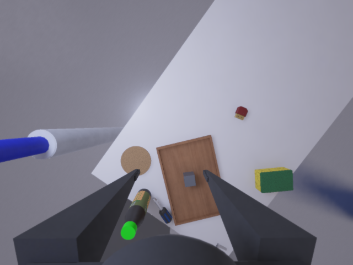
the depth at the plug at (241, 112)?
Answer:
15.2 inches
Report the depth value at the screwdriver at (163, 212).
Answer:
15.2 inches
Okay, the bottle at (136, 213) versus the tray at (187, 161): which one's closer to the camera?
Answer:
The bottle
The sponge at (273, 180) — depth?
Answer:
14.9 inches
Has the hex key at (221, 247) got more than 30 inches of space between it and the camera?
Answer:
No
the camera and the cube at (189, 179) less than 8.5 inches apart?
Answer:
No
